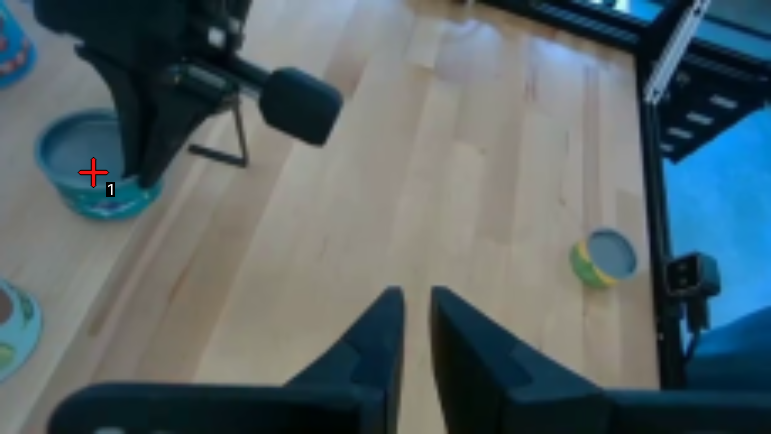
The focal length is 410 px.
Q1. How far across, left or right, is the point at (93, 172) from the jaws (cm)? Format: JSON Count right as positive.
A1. {"right_cm": -18.3}

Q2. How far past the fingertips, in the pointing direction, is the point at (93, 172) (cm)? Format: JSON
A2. {"value_cm": 14.9}

